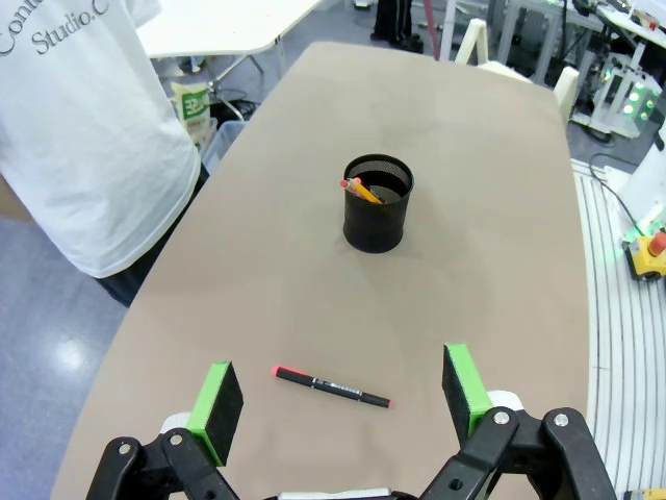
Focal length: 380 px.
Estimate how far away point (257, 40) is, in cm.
85.9
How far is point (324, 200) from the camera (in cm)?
54.8
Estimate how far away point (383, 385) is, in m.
0.402
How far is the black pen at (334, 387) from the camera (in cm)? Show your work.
True span ~ 13.6 cm
Edge pixels: (274, 369), (392, 406)
Span in the image = sqrt((392 - 274)**2 + (406 - 369)**2) = 124 px
Depth = focal length * true span / span in the image = 380 * 13.6 / 124 = 41.7 cm
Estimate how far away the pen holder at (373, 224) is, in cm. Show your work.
True span ~ 12.6 cm
Edge pixels: (378, 154), (378, 252)
Span in the image = 252 - 154 = 98 px
Depth = focal length * true span / span in the image = 380 * 12.6 / 98 = 48.9 cm
